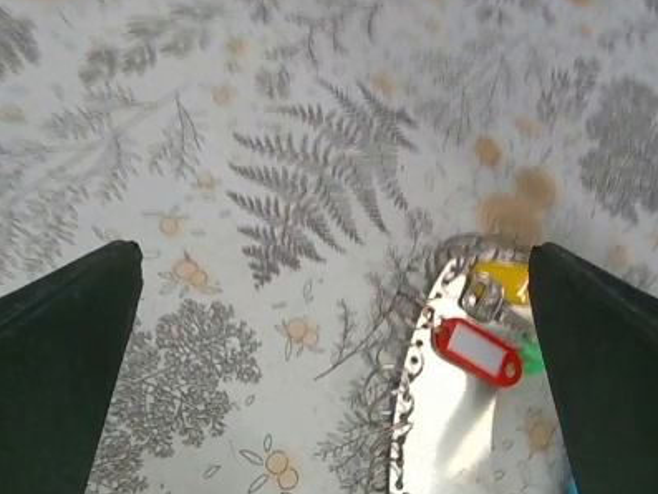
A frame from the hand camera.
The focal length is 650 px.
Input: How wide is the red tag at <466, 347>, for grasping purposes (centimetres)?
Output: 2.3 cm, roughly.
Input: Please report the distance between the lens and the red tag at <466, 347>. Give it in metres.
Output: Close to 0.323 m.
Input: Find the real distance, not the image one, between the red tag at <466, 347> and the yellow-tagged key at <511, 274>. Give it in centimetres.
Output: The distance is about 5.3 cm.
